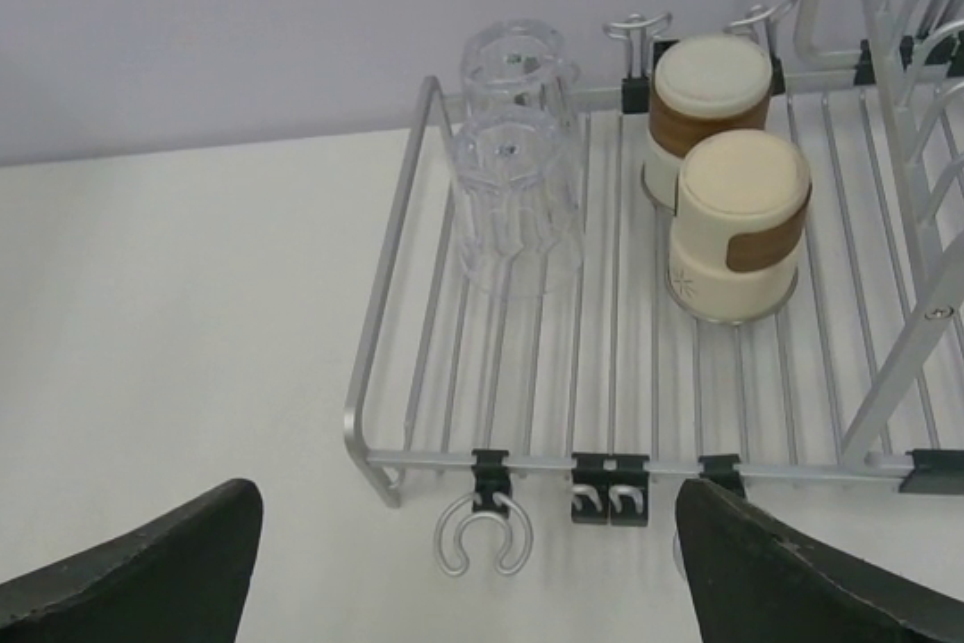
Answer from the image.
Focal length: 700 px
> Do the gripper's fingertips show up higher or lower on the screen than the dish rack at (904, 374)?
lower
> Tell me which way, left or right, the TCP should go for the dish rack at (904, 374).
right
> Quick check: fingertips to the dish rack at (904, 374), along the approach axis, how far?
88 mm
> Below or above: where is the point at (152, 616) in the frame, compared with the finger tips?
below
